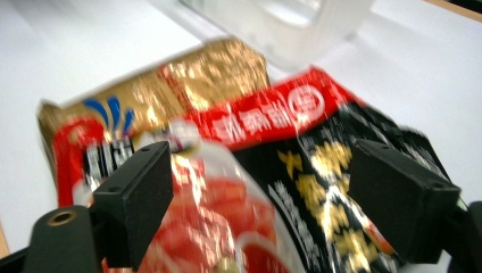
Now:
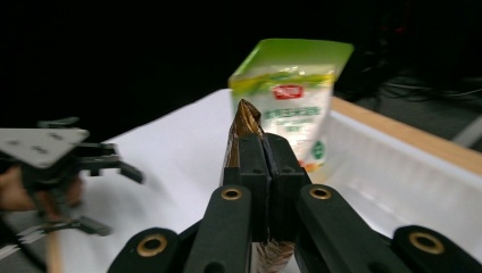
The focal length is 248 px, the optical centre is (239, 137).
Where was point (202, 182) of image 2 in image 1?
out of view
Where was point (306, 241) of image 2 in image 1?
on the gripper
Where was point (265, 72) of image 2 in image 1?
out of view
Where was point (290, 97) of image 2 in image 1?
out of view
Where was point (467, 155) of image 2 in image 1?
out of view
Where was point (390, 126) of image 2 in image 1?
out of view
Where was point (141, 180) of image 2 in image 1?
out of view
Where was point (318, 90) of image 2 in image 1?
out of view
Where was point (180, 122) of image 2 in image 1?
out of view
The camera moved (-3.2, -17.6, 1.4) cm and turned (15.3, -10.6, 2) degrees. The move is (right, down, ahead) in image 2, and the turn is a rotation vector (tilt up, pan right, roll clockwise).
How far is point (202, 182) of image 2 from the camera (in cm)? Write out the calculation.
Match in image 1: out of view, so can't triangulate
Depth by eye ≈ 39.2 cm
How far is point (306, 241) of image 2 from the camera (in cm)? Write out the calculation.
Match in image 1: it moves with the camera, so can't triangulate
Depth by eye ≈ 7.2 cm
